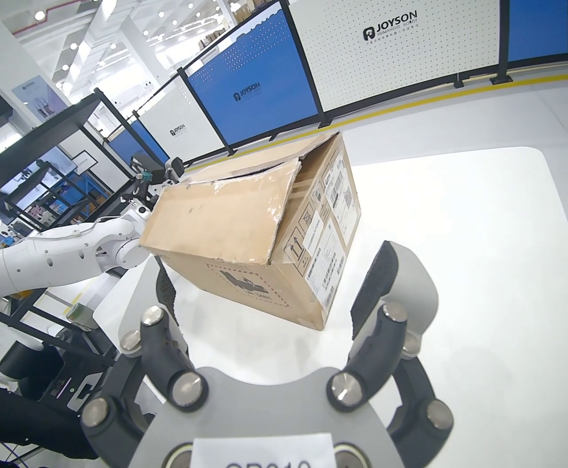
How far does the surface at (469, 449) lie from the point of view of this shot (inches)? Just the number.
6.5
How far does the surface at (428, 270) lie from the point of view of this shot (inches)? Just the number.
11.1
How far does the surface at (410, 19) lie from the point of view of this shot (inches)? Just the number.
56.2
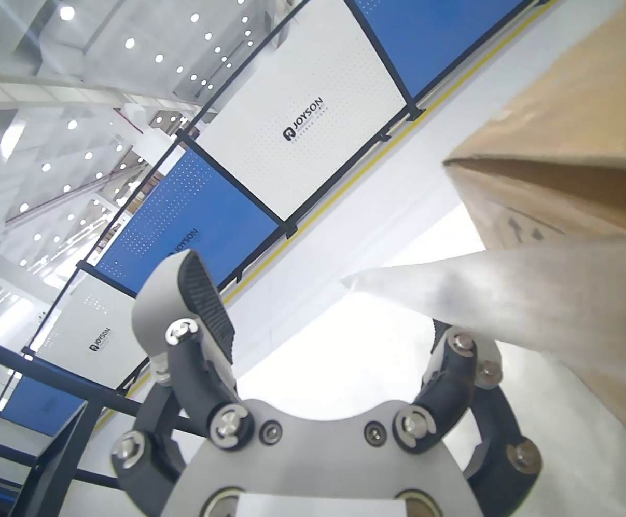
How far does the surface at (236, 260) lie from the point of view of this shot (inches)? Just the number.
95.2
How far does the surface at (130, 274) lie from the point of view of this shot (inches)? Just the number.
87.2
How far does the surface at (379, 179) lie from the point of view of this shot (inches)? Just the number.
71.3
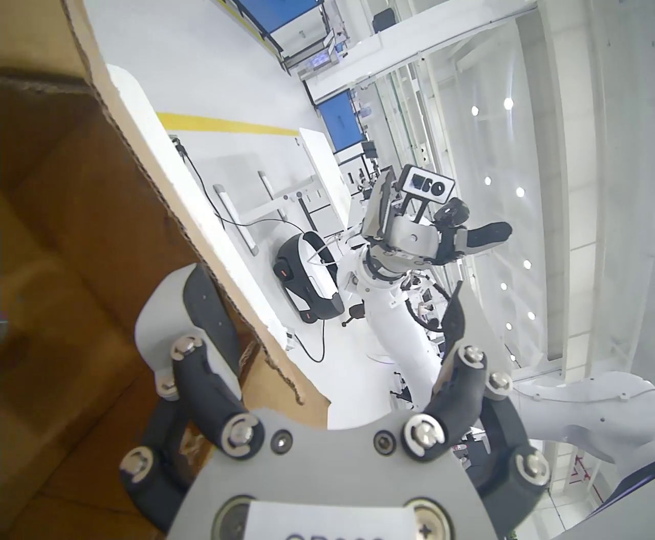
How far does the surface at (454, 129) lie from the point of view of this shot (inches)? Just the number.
277.8
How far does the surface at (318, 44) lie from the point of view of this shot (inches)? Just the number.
185.1
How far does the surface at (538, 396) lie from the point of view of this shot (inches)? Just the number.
15.2
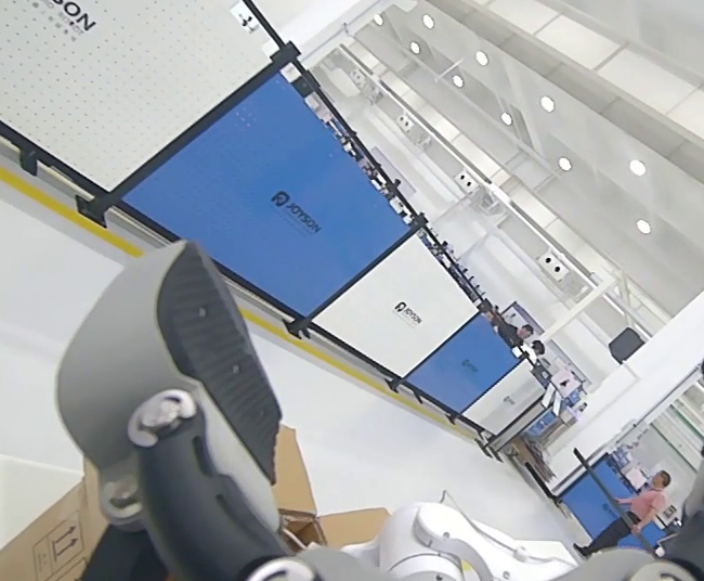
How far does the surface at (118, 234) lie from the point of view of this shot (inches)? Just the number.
105.3
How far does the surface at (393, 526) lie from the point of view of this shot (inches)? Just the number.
19.8
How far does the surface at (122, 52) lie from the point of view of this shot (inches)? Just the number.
86.5
